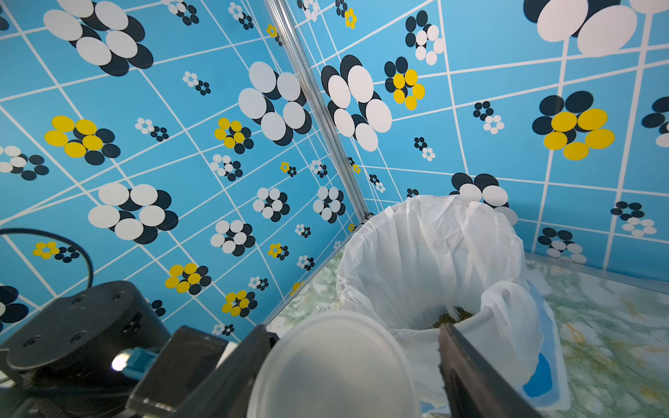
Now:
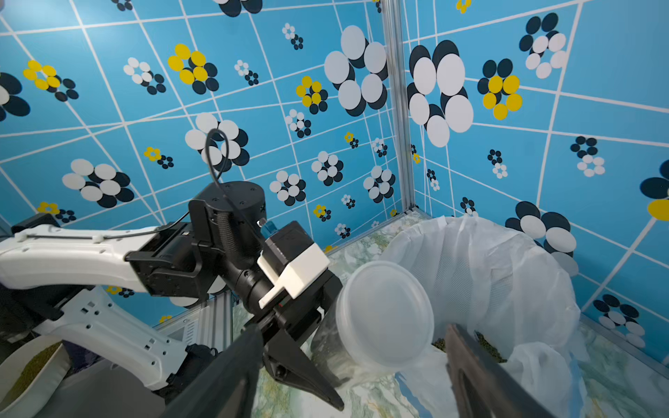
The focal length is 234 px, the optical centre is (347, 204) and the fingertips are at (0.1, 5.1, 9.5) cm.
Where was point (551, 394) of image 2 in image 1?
[523, 326]
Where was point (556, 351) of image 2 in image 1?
[514, 283]
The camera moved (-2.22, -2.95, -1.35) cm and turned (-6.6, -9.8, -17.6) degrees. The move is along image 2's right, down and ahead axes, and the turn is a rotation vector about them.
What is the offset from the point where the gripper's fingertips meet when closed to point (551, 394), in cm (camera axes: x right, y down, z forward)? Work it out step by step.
In image 1: (523, 326)
Lens distortion: small, but non-square pixels can throw off triangulation
Depth: about 21.2 cm
Right of the camera: about 18.5 cm
Down from the camera: about 16.2 cm
Offset = (right, down, depth) - fingertips = (18.5, 16.2, 21.2) - (0.1, 5.1, 9.5) = (18.4, 11.1, 11.7) cm
Is that point where the fingertips would close? no
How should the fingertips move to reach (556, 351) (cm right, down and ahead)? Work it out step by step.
In image 1: (514, 283)
Lens distortion: small, but non-square pixels can throw off triangulation
Depth: about 22.5 cm
Right of the camera: about 20.1 cm
Down from the camera: about 13.3 cm
Offset = (right, down, depth) - fingertips = (20.1, 13.3, 22.5) - (0.1, 5.1, 9.5) = (20.0, 8.2, 13.0) cm
Is that point where the fingertips would close? no
